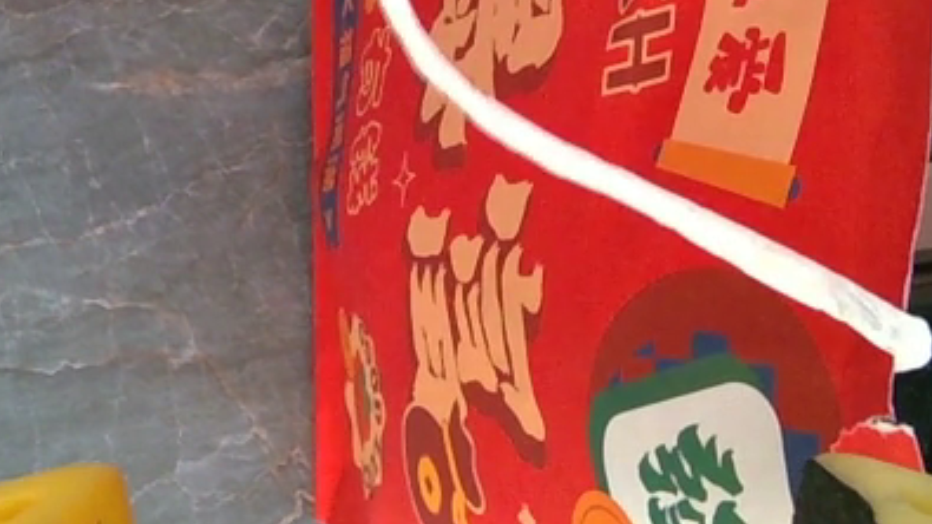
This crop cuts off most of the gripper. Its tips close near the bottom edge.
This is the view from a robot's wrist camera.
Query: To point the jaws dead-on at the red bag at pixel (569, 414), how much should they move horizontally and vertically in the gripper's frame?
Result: You'd move 22mm right and 51mm down.
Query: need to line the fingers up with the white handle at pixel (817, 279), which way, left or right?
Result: Right, that's it.
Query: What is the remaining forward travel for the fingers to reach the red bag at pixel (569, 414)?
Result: About 73mm, forward only.
